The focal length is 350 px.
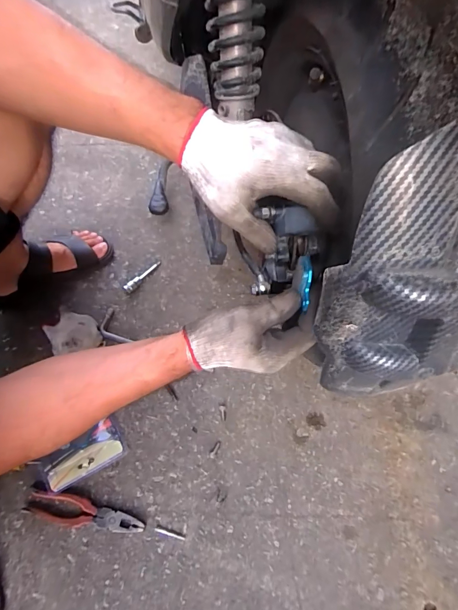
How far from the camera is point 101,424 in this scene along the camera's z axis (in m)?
0.587

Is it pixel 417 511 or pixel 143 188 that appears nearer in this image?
pixel 417 511

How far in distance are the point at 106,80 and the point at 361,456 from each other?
2.091 feet

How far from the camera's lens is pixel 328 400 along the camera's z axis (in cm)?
63.6

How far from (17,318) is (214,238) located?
0.501m

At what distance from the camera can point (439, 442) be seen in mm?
616

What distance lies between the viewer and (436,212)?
0.223 m

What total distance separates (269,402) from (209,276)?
28.9 cm

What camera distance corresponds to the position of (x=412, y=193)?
0.218 m

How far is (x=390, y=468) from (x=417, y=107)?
0.557 metres

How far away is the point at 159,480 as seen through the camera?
1.835ft

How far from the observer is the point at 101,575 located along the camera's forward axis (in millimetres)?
502

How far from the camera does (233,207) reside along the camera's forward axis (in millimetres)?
322

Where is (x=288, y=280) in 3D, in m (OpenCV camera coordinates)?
(0.062, -0.025, 0.375)

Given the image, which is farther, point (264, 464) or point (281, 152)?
point (264, 464)

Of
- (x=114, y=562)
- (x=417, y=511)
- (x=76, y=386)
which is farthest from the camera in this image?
(x=417, y=511)

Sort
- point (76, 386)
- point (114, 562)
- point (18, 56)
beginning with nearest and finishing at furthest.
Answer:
point (18, 56) → point (76, 386) → point (114, 562)

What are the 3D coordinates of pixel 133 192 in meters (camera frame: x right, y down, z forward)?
(-0.235, -0.272, 0.845)

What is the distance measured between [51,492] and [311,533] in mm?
424

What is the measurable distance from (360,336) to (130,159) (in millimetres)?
811

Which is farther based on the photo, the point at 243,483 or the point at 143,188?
the point at 143,188

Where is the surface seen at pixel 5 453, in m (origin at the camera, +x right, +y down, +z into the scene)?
(-0.210, 0.140, 0.305)

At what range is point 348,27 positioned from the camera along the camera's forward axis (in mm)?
285
